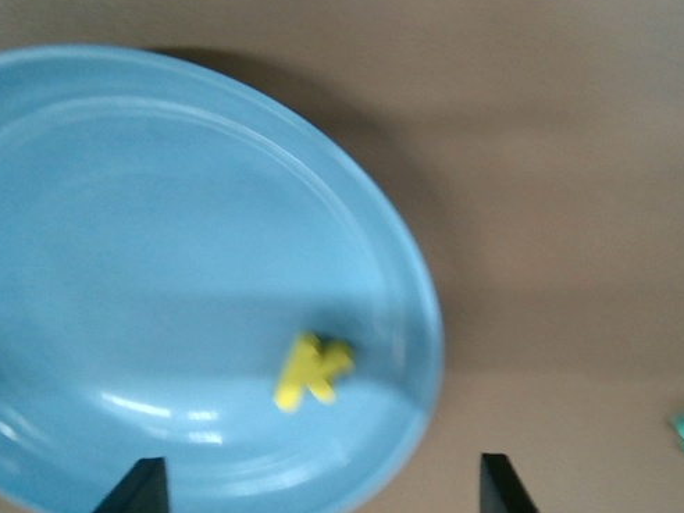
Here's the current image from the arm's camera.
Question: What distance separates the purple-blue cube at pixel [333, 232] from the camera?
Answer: No purple-blue cube in view.

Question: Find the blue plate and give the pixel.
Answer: [36, 271]

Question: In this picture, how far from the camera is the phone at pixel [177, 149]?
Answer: Not in frame.

